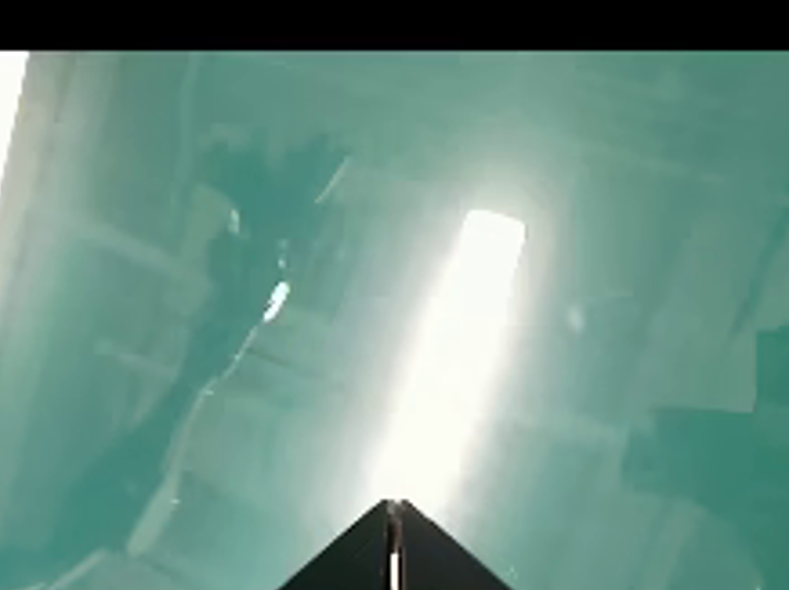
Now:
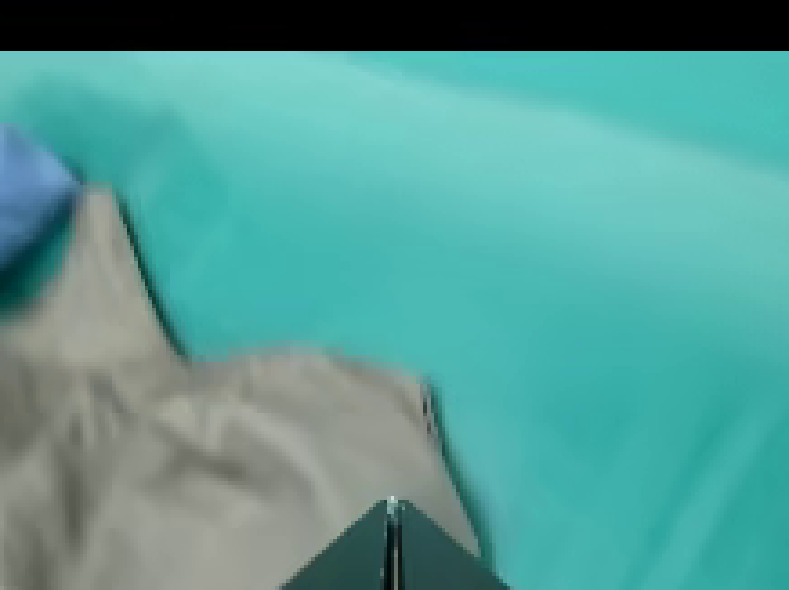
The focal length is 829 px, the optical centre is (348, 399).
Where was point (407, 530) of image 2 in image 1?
on the gripper
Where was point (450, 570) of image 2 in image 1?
on the gripper
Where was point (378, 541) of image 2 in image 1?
on the gripper
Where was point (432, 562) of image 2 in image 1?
on the gripper
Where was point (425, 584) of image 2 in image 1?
on the gripper
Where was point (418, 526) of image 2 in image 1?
on the gripper
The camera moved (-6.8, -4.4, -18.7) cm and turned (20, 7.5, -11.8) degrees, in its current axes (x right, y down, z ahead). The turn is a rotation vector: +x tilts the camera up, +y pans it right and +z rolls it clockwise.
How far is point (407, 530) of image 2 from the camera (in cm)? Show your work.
Match in image 1: it moves with the camera, so can't triangulate
Depth by eye ≈ 15.4 cm
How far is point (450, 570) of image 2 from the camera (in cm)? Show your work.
Match in image 1: it moves with the camera, so can't triangulate
Depth by eye ≈ 13.4 cm
